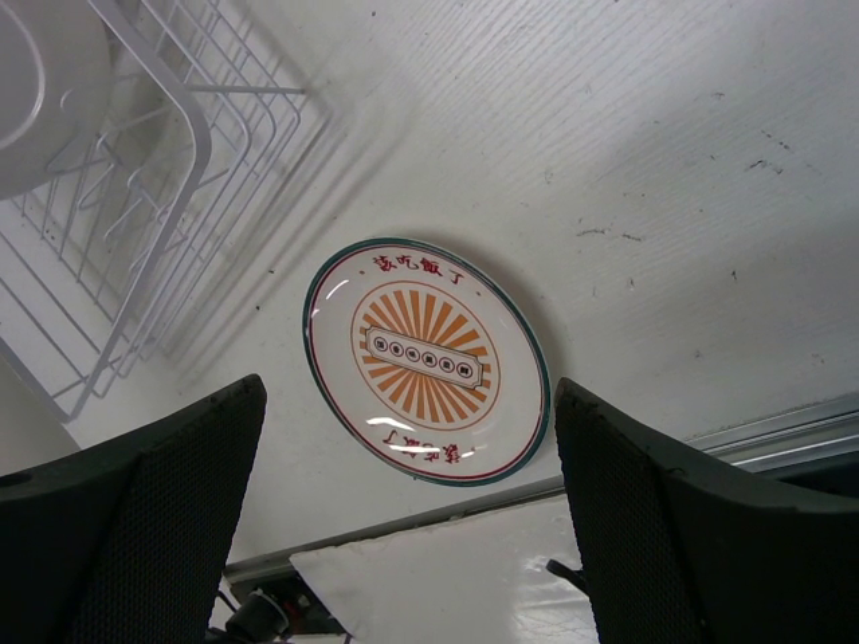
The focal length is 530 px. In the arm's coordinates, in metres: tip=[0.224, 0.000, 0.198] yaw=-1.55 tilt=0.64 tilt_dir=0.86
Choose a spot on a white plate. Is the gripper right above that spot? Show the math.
White plate: pixel (55, 61)
Going straight down, the gripper lands at: (582, 225)
Error right in the image: about -0.329 m
Error up in the image: about 0.082 m
Image right, in the arm's axes = (cos(yaw), sin(yaw)) = (cos(-1.55), sin(-1.55)) = (0.021, -1.000)
Image up, in the arm's axes = (-sin(yaw), cos(yaw)) = (1.000, 0.021)
Move = error right * image right + error up * image up = -0.329 * (0.021, -1.000) + 0.082 * (1.000, 0.021) = (0.075, 0.331) m
New position = tip + move = (0.224, 0.000) + (0.075, 0.331) = (0.299, 0.331) m
Length of the move = sqrt(0.075^2 + 0.331^2) = 0.339 m
Lined up (within 0.02 m)? 0.339 >= 0.02, so no
